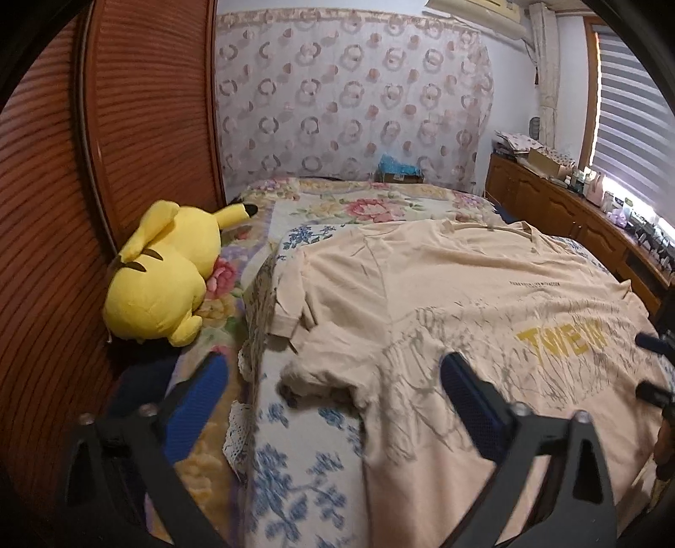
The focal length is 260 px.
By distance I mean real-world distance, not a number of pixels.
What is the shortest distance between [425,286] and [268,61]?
205.1 cm

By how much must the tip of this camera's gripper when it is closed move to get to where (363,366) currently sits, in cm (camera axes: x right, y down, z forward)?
(2.1, 2.9, 5.4)

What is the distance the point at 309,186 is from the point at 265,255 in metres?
0.711

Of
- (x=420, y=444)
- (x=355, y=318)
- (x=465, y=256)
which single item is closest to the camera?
(x=420, y=444)

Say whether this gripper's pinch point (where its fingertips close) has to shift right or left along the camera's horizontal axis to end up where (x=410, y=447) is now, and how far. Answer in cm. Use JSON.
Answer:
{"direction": "right", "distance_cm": 4.9}

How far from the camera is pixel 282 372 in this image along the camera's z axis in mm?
174

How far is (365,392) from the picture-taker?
0.547ft

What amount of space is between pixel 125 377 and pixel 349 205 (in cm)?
106.9

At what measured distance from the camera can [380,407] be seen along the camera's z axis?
161 mm

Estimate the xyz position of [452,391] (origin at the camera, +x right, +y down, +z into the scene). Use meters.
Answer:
(0.051, 0.049, 0.097)

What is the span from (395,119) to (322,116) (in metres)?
0.571

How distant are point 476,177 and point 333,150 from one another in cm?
131.3

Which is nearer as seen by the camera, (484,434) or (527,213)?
(484,434)

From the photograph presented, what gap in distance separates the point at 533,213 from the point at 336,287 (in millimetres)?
1898

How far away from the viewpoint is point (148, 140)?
519 mm

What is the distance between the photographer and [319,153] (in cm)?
186.5

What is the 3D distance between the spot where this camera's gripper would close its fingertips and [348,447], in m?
0.079

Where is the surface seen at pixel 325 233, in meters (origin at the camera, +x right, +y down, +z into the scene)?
(-0.014, -0.066, 0.362)

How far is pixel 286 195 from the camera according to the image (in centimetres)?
116.5

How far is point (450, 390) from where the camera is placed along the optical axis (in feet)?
0.321

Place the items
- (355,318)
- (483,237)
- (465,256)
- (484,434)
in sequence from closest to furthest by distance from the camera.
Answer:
(484,434)
(355,318)
(465,256)
(483,237)

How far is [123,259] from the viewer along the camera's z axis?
0.412 meters

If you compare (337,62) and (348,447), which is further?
(337,62)

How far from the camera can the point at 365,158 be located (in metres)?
1.905

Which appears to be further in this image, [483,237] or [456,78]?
[456,78]

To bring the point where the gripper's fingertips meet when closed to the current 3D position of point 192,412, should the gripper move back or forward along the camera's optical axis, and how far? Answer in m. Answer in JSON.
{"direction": "back", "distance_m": 0.054}

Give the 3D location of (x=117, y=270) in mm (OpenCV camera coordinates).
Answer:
(-462, -20, 405)
